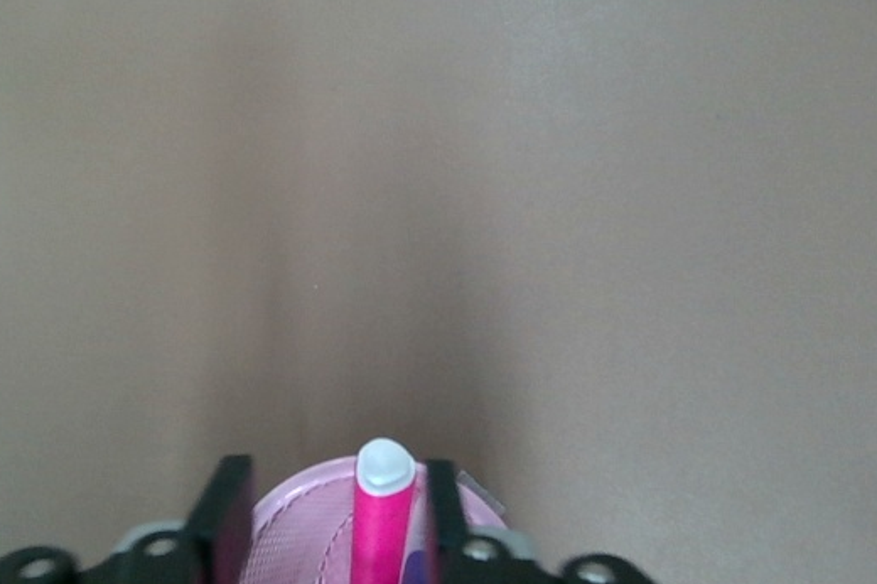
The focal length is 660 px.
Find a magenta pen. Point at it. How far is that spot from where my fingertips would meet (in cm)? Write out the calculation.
Where the fingertips would meet: pixel (340, 495), depth ≈ 16.4 cm
Magenta pen: pixel (385, 465), depth ≈ 15.8 cm
Ahead = object depth - fingertip depth = 15.8 - 16.4 = -0.6 cm
Right of the fingertips ≈ 1.1 cm
Down from the fingertips ≈ -0.9 cm
Total distance = sqrt(ahead^2 + right^2 + down^2) = sqrt((-0.6)^2 + 1.1^2 + (-0.9)^2) = 1.5 cm
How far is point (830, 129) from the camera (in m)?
0.283
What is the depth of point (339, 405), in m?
0.280
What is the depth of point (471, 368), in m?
0.276
